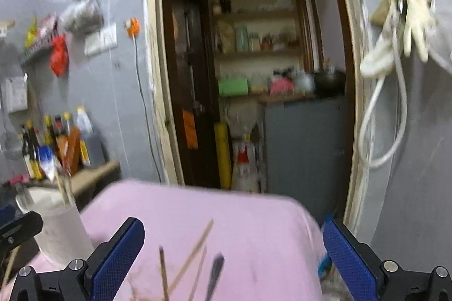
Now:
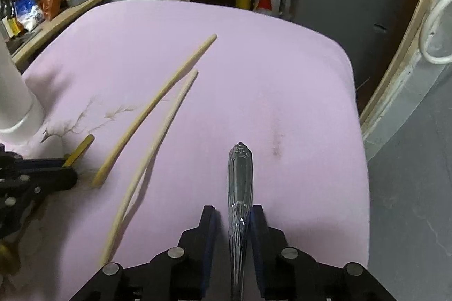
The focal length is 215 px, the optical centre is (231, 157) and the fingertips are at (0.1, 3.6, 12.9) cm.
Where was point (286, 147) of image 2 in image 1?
[260, 278]
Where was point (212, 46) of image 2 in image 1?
[212, 228]
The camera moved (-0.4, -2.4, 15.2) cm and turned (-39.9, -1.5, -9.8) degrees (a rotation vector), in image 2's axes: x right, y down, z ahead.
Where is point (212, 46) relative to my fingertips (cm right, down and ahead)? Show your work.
In image 1: (212, 228)
Lens distortion: too large to triangulate
Estimated depth ≈ 20.5 cm
Right of the camera ≈ -2.0 cm
Down from the camera ≈ -11.9 cm
Offset = (right, down, depth) - fingertips = (-2.0, -11.9, 20.5) - (0.1, 3.6, 12.9) = (-2.1, -15.5, 7.6) cm
Is that point where the fingertips would close? no
